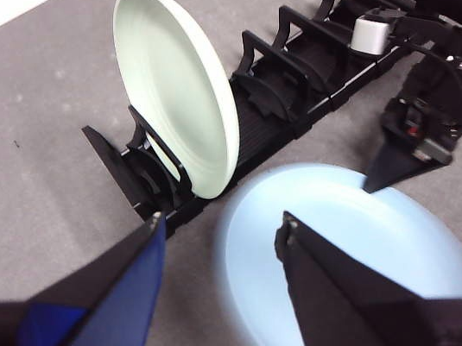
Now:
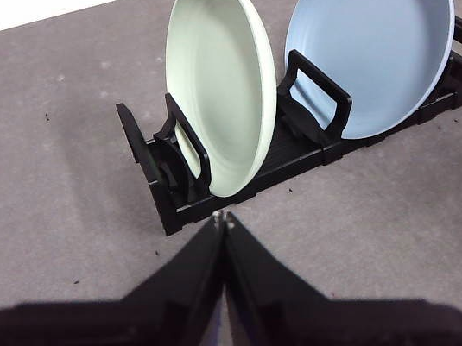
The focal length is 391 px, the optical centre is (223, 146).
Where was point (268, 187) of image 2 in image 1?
[248, 173]
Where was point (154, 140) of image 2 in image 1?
[128, 150]
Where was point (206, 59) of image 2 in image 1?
[160, 63]
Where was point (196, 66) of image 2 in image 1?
[151, 70]
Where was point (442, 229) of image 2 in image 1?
[413, 182]
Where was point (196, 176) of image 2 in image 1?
[177, 179]
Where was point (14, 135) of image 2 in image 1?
out of view
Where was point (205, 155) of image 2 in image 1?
[180, 165]
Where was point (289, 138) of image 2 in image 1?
[259, 118]
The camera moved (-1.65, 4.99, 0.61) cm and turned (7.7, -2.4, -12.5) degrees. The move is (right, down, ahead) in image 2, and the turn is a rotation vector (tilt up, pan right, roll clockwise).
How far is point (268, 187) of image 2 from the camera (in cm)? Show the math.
Same point in image 1: (248, 173)
Lens distortion: small
With the camera's turn undone = (248, 173) rotated by (-7.7, 2.4, 12.5) degrees = (253, 233)
Shift in y = 233 - 187 = 46 px
Pixels from centre = 233 - 146 = 87 px
Depth = (focal length * move down - pixels from centre * move ahead) / shift = (391 * 4.99 - 87 * 0.61) / 46 = (1951.09 - 53.07) / 46 = 1898.02 / 46 = 41.3 cm
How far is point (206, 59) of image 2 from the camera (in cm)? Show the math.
Same point in image 1: (160, 63)
Lens distortion: small
With the camera's turn undone = (160, 63) rotated by (-7.7, 2.4, 12.5) degrees = (191, 107)
Shift in y = 107 - 59 = 48 px
Pixels from centre = 107 - 146 = -39 px
Depth = (focal length * move down - pixels from centre * move ahead) / shift = (391 * 4.99 - (-39) * 0.61) / 48 = (1951.09 - (-23.79)) / 48 = 1974.88 / 48 = 41.1 cm
